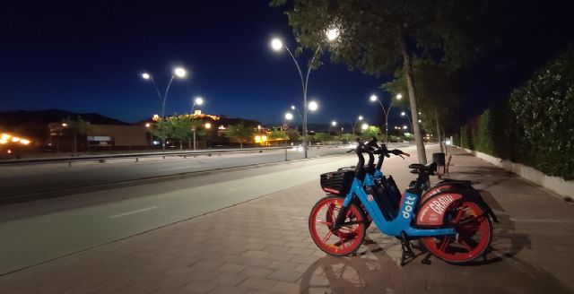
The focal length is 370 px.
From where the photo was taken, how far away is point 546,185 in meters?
9.79

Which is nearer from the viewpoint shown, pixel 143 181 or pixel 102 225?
pixel 102 225

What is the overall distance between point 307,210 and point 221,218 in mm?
1881

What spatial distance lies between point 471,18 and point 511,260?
23.7 ft

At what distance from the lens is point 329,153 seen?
42.6 m

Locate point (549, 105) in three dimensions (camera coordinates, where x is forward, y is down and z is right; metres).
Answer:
(8.52, -0.96, 6.06)

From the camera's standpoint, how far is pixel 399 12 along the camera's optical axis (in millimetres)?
9125

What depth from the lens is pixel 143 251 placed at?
5.56m

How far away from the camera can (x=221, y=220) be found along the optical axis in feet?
24.4

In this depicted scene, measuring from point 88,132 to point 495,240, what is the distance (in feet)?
217

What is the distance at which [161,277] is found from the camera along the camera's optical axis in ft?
14.6

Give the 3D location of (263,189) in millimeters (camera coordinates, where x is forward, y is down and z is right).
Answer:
(12844, 1483, -828)

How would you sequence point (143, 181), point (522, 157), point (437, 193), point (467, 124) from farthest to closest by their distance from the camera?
point (467, 124), point (143, 181), point (522, 157), point (437, 193)

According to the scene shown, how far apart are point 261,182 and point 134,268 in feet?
33.7

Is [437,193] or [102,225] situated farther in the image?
[102,225]

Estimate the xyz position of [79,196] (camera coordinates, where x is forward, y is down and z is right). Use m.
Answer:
(11.77, 1.59, -6.63)

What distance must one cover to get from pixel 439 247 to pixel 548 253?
1.47 meters

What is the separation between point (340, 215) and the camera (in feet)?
15.7

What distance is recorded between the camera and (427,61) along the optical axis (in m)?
20.4

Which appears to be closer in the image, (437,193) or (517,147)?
(437,193)

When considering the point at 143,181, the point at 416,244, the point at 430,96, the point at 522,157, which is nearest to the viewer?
the point at 416,244

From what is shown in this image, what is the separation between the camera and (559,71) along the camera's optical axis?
805 centimetres

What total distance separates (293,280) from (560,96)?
24.5 feet
